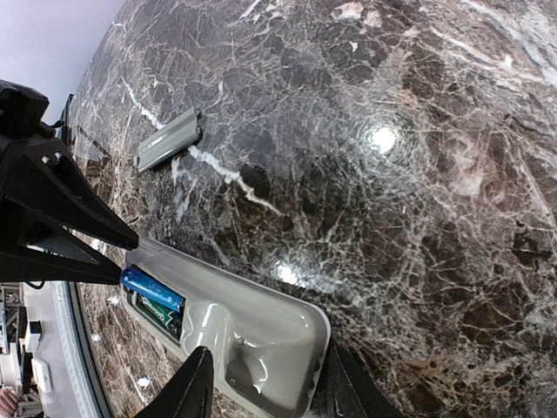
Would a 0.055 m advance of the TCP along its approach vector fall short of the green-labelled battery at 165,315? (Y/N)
N
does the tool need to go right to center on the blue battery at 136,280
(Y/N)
N
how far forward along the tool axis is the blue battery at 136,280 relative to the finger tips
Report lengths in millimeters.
43 mm or so.
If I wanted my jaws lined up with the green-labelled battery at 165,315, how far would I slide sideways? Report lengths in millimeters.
My estimate is 49 mm to the left.
